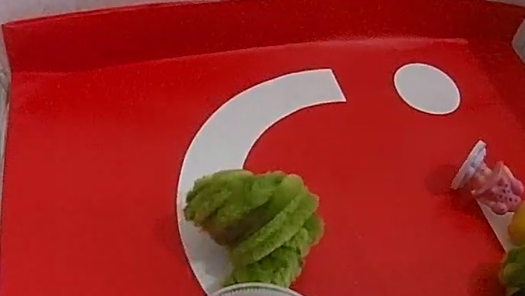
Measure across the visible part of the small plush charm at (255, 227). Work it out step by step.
True size ≈ 3.6 cm
Endpoints: (197, 225), (322, 230)
Apparent size = sqrt((322 - 197)^2 + (230 - 225)^2) = 125 px
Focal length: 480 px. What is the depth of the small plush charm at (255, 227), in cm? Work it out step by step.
Distance from the camera = focal length * true size / apparent size = 480 * 3.6 / 125 = 13.8 cm
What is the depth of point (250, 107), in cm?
18.4
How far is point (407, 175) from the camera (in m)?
0.173
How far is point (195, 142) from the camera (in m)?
0.170
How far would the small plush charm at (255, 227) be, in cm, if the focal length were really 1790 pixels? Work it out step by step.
Distance from the camera = focal length * true size / apparent size = 1790 * 3.6 / 125 = 51.6 cm
